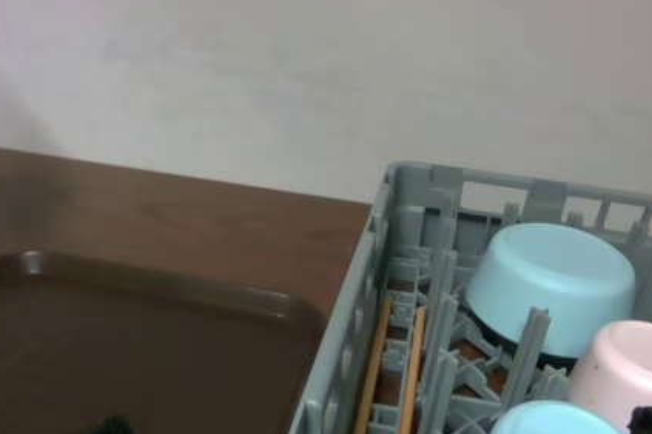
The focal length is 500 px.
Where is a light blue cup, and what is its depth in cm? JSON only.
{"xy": [552, 268], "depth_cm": 32.2}
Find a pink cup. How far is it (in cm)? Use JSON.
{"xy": [645, 367], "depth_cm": 22.3}
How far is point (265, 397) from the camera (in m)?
0.327
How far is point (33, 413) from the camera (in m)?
0.297
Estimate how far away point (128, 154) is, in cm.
64.9
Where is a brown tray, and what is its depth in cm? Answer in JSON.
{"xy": [53, 342], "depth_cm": 35.1}
